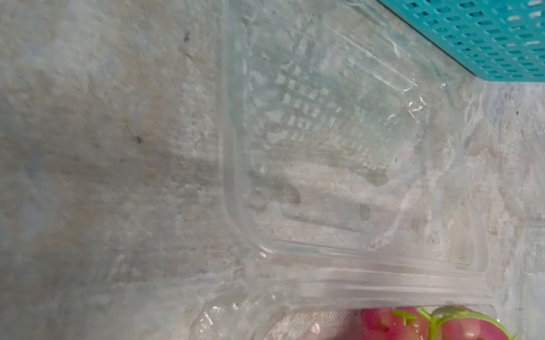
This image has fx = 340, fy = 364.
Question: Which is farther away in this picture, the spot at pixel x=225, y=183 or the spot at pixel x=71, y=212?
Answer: The spot at pixel x=225, y=183

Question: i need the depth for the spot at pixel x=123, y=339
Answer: ~12cm

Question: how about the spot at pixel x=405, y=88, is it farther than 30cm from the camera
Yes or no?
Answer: No

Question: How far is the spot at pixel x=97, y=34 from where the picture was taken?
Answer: ~13cm

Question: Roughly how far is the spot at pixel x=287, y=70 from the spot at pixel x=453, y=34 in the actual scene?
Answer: ~12cm

